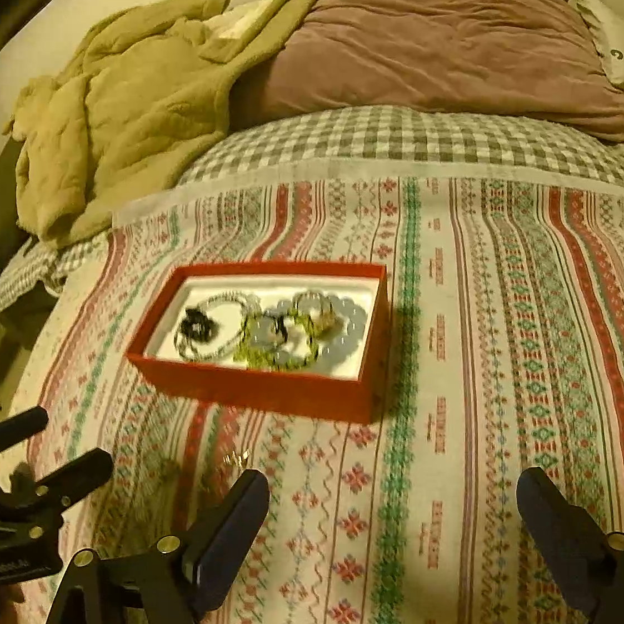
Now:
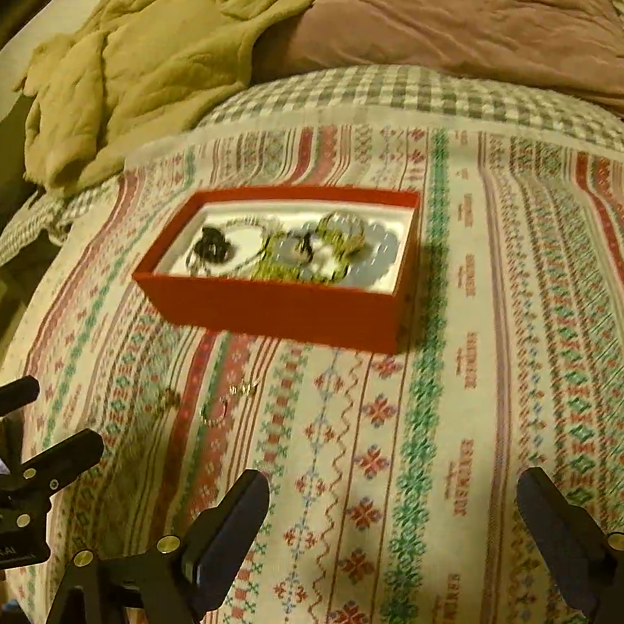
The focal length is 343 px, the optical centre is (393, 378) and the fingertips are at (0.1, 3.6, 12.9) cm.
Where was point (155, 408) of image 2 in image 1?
[158, 475]
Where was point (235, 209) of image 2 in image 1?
[216, 283]
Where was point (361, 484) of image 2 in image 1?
[344, 544]
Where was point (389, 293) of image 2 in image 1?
[354, 379]
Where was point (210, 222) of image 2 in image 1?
[193, 297]
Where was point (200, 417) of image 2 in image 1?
[200, 485]
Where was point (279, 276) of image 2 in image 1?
[257, 360]
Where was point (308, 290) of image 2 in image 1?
[282, 377]
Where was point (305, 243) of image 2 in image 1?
[280, 324]
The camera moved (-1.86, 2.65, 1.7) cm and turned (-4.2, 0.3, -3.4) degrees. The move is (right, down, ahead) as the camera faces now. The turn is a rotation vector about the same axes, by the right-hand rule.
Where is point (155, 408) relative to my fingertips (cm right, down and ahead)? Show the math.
Same point in image 1: (158, 475)
Lens distortion: too large to triangulate
Depth ≈ 19.0 cm
Right of the camera ≈ -16.0 cm
Down from the camera ≈ 2.0 cm
From the fingertips = (right, down, depth) - fingertips = (-16.0, 2.0, 19.0) - (0.1, 3.6, 12.9) = (-16.1, -1.6, 6.1) cm
Between the fingers? no
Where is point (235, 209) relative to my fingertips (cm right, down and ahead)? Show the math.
Same point in image 1: (216, 283)
Lens distortion: too large to triangulate
Depth ≈ 21.5 cm
Right of the camera ≈ -11.8 cm
Down from the camera ≈ -12.7 cm
From the fingertips = (right, down, depth) - fingertips = (-11.8, -12.7, 21.5) - (0.1, 3.6, 12.9) = (-11.9, -16.3, 8.6) cm
Between the fingers? no
